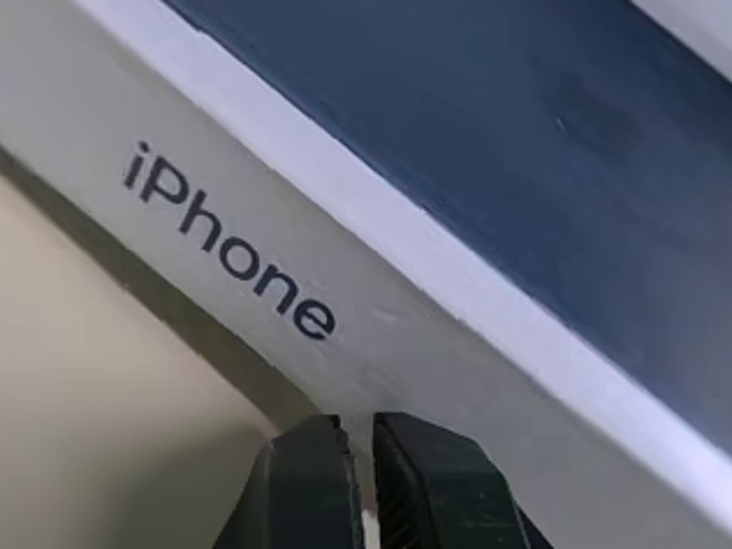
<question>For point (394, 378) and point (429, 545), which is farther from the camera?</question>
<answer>point (394, 378)</answer>
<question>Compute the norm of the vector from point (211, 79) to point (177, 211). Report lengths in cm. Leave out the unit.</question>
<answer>1.4</answer>
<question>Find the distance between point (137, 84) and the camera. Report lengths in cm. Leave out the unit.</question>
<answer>9.0</answer>
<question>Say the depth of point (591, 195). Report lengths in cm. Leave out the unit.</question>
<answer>11.5</answer>
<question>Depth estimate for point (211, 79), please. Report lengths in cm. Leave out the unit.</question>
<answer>9.2</answer>
